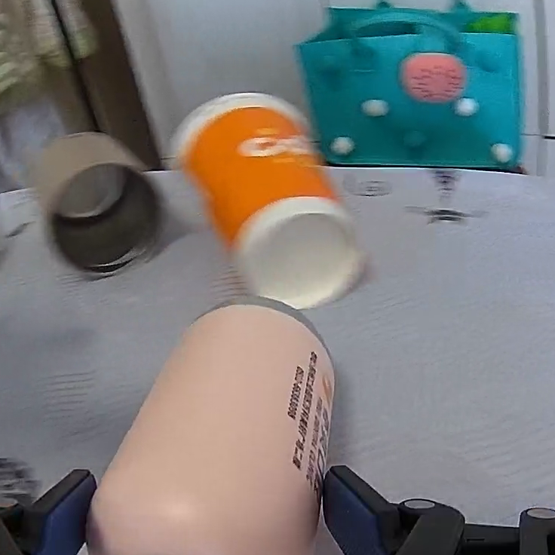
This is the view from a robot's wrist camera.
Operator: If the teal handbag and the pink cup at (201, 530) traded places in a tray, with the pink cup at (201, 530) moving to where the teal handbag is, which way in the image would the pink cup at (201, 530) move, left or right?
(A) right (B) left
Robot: (A) right
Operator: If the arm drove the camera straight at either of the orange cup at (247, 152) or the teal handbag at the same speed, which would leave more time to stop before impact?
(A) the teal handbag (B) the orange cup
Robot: (A) the teal handbag
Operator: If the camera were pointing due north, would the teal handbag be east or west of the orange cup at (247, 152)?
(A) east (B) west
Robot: (A) east
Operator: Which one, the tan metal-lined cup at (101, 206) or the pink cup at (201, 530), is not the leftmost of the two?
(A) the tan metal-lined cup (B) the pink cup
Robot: (B) the pink cup
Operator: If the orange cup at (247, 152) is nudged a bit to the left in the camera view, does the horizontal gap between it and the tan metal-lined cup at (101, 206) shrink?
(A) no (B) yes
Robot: (B) yes
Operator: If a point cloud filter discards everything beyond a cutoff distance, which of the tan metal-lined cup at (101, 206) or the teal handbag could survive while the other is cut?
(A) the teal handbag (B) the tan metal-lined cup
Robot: (B) the tan metal-lined cup
